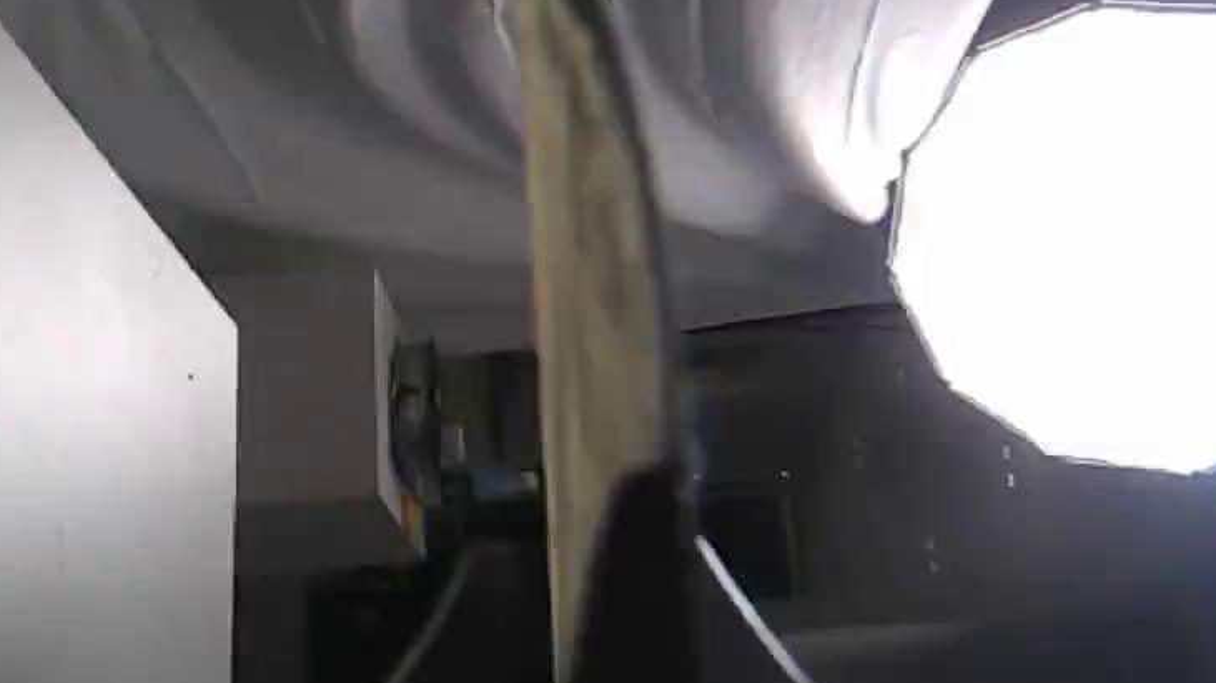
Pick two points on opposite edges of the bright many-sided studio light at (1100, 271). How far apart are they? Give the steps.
Actual span: about 84.0 cm
Edges: (1100, 5), (1100, 461)
Apparent span = 461 - 5 = 456 px
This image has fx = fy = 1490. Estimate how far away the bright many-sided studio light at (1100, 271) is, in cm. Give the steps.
Distance = focal length * actual span / apparent span = 1490 * 84.0 / 456 = 274.5 cm
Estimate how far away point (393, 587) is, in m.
3.655
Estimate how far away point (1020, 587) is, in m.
5.871
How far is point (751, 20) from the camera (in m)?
2.227
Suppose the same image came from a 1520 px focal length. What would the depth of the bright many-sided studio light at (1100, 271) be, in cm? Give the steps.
Distance = focal length * actual span / apparent span = 1520 * 84.0 / 456 = 280.0 cm
